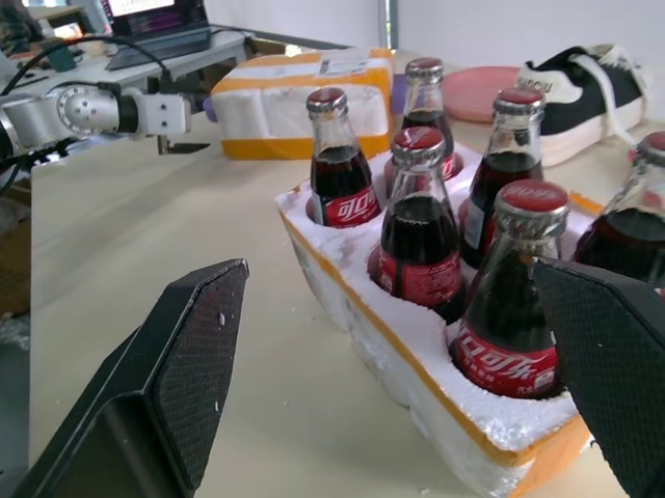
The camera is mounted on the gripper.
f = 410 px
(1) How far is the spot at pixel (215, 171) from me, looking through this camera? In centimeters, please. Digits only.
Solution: 60.6
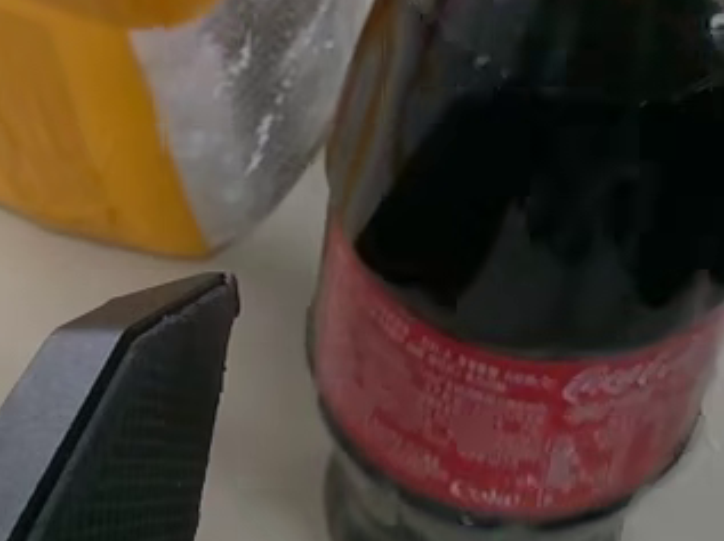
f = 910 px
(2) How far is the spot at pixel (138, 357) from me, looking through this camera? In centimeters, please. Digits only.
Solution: 7.7
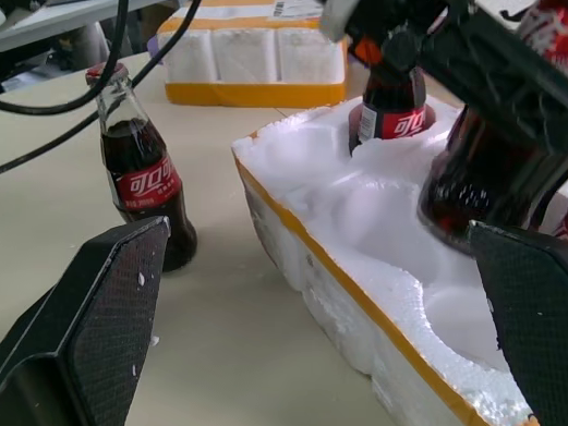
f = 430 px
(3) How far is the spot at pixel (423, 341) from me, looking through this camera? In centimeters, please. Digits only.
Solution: 19.3
